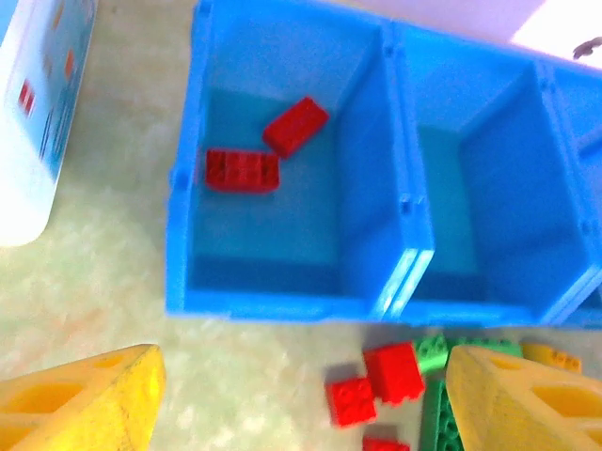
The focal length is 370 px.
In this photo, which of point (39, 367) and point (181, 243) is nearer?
point (181, 243)

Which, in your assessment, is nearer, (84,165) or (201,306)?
(201,306)

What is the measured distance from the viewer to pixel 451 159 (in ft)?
1.357

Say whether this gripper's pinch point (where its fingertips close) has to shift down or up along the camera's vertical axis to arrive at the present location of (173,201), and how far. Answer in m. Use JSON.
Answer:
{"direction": "up", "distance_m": 0.043}

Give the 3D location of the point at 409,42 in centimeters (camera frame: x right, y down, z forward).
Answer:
(9.2, -15.5, 31.2)

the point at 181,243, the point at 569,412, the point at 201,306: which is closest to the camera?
the point at 569,412

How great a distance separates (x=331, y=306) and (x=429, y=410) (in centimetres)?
13.1

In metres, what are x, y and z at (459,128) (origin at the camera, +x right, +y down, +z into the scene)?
(0.181, -0.111, 0.420)

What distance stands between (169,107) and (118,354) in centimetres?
31.0

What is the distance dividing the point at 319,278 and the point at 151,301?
5.44 inches

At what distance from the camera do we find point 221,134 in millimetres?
345

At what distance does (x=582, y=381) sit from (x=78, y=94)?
382mm

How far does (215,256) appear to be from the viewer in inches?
12.16

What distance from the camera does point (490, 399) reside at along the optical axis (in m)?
0.075

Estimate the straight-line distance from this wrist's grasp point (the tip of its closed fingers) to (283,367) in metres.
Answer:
0.217

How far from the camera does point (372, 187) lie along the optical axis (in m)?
0.285

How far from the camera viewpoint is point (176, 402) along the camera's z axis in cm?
26.7

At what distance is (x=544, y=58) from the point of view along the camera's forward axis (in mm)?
336

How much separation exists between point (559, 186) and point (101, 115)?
0.395 metres

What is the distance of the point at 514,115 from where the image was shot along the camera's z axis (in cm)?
35.0

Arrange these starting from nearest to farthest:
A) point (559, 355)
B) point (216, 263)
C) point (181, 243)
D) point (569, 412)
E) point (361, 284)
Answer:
point (569, 412)
point (181, 243)
point (361, 284)
point (216, 263)
point (559, 355)

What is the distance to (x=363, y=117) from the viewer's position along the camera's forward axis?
31.7cm

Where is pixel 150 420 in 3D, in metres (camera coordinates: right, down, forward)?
(-0.036, 0.047, 0.087)

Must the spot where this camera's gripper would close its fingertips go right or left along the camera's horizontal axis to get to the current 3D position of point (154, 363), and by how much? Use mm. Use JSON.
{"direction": "left", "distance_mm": 36}

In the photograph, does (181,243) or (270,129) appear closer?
(181,243)

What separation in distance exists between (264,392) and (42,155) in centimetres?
23.5

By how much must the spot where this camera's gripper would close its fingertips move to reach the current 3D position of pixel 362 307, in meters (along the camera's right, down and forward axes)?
(0.044, 0.030, 0.174)
